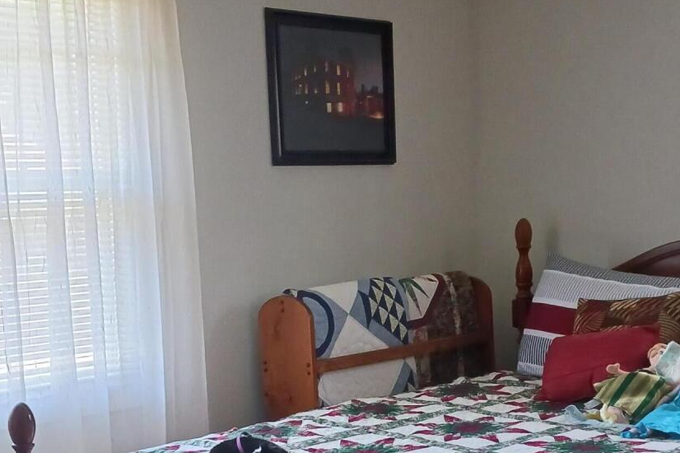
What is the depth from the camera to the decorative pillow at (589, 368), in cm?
391.8
